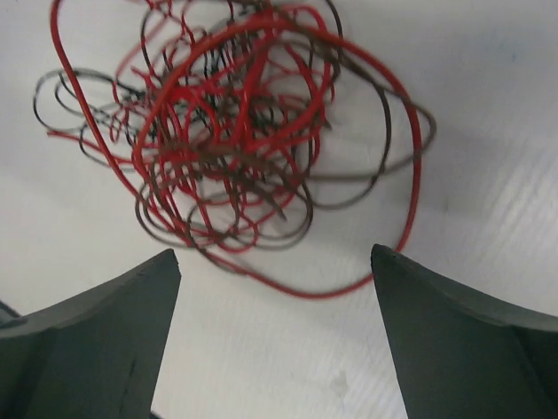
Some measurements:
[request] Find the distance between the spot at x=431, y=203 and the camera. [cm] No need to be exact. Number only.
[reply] 16
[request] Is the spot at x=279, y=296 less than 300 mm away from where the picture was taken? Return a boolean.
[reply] true
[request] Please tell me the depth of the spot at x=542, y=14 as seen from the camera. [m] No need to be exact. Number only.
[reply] 0.13
